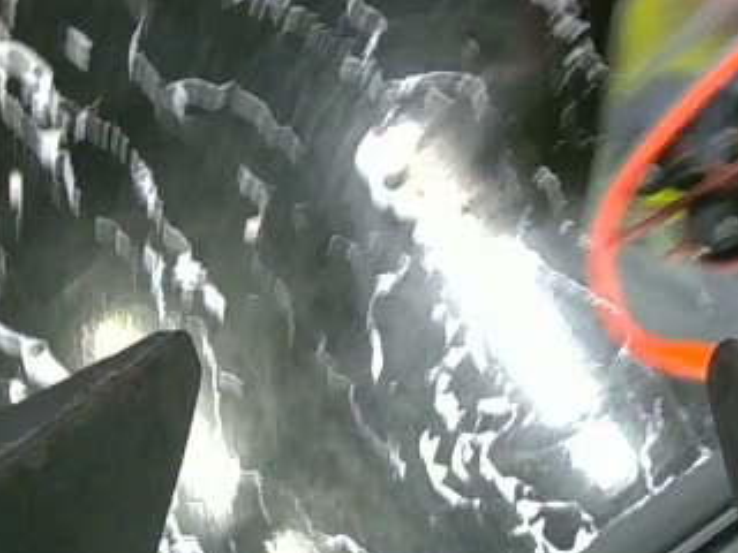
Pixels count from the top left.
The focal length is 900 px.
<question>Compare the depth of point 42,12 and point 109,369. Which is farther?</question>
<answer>point 42,12</answer>
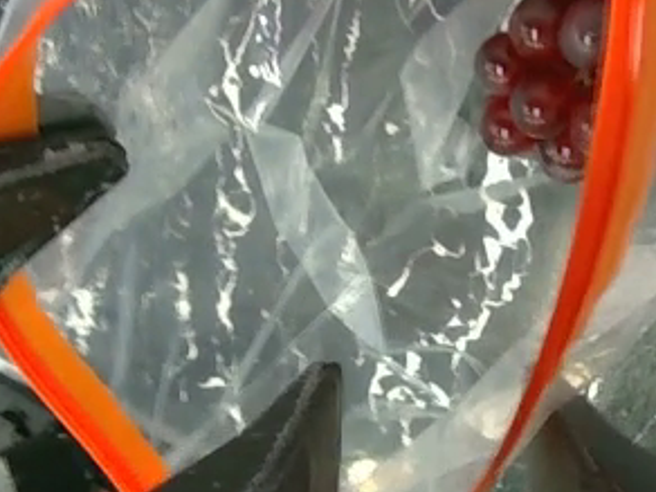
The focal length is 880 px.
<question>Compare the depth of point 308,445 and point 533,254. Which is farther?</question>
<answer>point 533,254</answer>
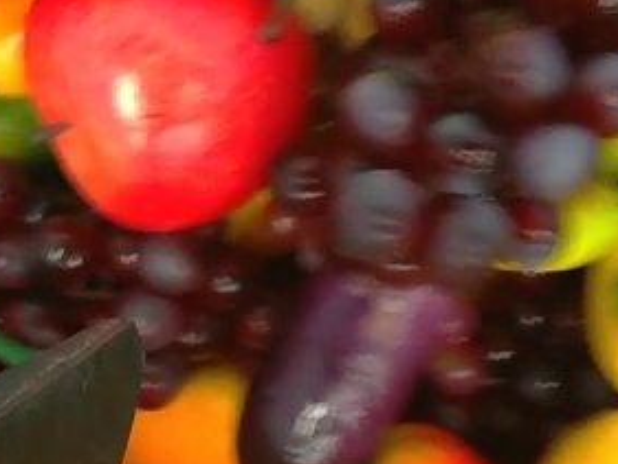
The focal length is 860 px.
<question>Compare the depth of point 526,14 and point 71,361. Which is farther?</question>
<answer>point 526,14</answer>
